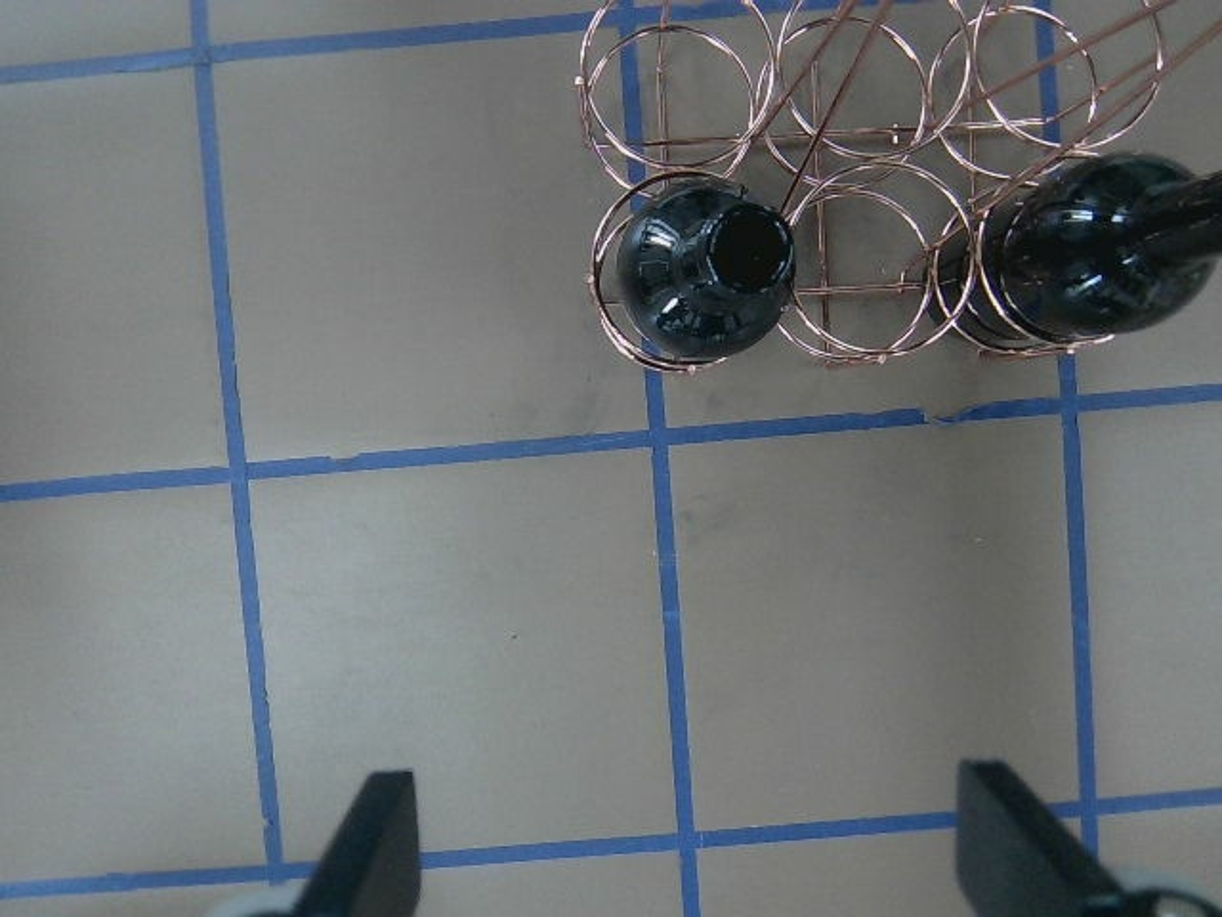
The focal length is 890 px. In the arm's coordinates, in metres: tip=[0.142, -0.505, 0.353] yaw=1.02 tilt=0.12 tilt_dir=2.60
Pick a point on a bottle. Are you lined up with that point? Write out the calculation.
Bottle: pixel (707, 253)
Where the gripper would land: (640, 565)
Offset right in the picture ~ 0.017 m
Offset up in the picture ~ 0.119 m
Picture right, in the arm's axes = (cos(yaw), sin(yaw)) = (cos(1.02), sin(1.02)) = (0.523, 0.852)
Picture up, in the arm's axes = (-sin(yaw), cos(yaw)) = (-0.852, 0.523)
Move = offset right * picture right + offset up * picture up = 0.017 * (0.523, 0.852) + 0.119 * (-0.852, 0.523) = (-0.092, 0.077) m
Goal = tip + move = (0.142, -0.505) + (-0.092, 0.077) = (0.050, -0.428) m
Distance to move = sqrt((-0.092)**2 + 0.077**2) = 0.120 m
Lined up (within 0.02 m)? 0.120 >= 0.02, so no
